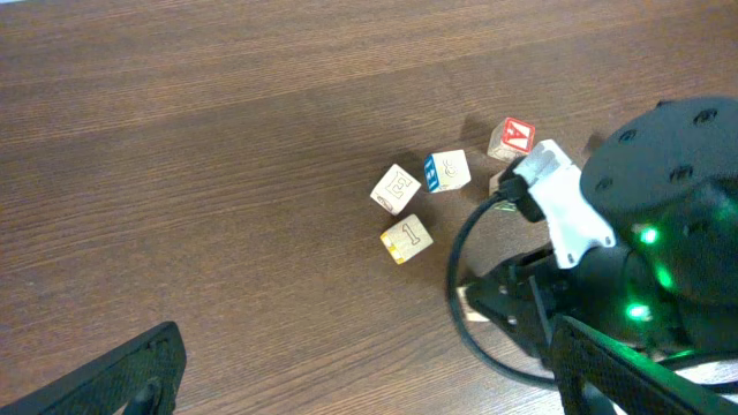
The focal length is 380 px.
With the gripper opened to 80 millimeters, will the pale block at (406, 238) fit between the fingers?
Yes.
At what distance from the camera does the pale block at (406, 238) appear in mm?
315
